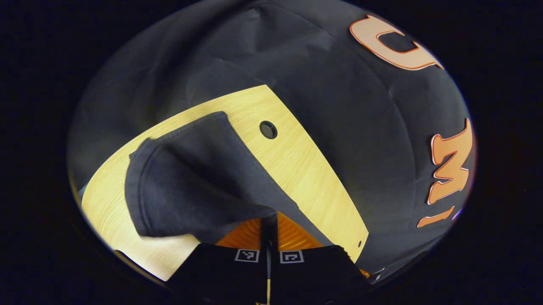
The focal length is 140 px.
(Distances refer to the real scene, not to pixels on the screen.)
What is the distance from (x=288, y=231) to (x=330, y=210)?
1.403 ft

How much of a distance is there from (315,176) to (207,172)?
34.4 centimetres

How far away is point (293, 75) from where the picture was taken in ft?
1.46

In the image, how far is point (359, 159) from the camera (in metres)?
0.45

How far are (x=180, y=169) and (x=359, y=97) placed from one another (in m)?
0.51

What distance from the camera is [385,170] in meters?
0.39

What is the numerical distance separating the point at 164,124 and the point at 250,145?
0.694 ft

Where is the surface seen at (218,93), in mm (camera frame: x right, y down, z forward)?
(-272, -362, 591)

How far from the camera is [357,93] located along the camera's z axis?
0.33 metres

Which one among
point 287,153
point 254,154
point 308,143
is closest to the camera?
point 254,154

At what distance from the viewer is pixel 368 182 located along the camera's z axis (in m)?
0.47

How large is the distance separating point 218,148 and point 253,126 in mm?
134

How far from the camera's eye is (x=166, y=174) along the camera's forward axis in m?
0.15

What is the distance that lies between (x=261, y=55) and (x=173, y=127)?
48.6cm

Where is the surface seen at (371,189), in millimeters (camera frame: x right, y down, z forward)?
(455, 178, 478)

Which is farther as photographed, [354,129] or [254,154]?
[354,129]

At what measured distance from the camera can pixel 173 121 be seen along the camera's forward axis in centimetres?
22.2

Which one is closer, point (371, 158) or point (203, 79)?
point (371, 158)

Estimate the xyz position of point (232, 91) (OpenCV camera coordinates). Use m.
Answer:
(-0.195, -0.365, 0.594)

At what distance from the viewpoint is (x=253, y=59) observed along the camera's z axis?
0.45 m

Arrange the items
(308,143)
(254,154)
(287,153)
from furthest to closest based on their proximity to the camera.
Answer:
(308,143) > (287,153) > (254,154)

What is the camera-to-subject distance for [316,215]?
0.37 metres

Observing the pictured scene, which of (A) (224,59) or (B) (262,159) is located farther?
(A) (224,59)
